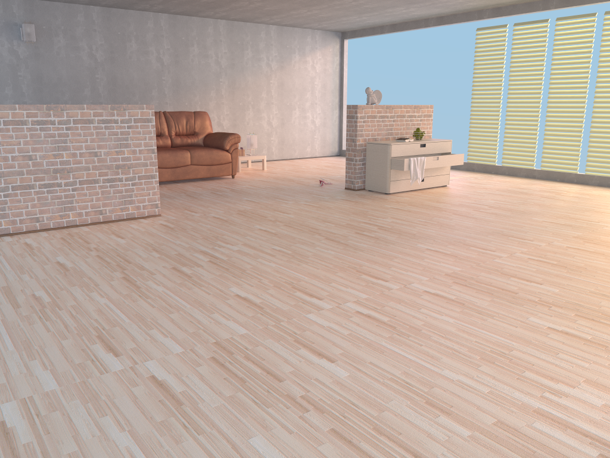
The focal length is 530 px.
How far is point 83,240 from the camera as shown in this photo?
4.23m

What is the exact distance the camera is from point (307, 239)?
4.27m

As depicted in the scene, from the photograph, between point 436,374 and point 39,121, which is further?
point 39,121

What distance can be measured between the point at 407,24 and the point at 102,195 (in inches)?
262

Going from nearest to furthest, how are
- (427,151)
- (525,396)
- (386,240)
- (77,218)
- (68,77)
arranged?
(525,396) → (386,240) → (77,218) → (427,151) → (68,77)

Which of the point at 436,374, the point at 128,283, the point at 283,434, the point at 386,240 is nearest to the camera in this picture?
the point at 283,434

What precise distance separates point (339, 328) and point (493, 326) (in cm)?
76

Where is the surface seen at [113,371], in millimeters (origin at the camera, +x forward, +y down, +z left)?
(2156, 580, 781)

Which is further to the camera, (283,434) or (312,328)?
(312,328)

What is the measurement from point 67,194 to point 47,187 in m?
0.17

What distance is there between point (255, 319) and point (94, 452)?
113 cm

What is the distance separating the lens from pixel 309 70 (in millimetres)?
10320

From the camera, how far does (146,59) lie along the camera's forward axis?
27.5 feet

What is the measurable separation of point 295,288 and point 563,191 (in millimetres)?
4876

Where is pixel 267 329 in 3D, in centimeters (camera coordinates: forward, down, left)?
(256, 49, 18)

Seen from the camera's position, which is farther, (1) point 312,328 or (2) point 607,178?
(2) point 607,178

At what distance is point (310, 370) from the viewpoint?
216cm

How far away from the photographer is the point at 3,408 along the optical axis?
1.89 m

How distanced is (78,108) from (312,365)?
3435 mm

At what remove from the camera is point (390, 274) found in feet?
11.1

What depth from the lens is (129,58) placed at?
8.23 metres

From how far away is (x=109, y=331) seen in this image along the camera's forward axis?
8.30 ft

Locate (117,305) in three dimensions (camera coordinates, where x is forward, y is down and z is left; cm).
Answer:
(287, 41, 102)
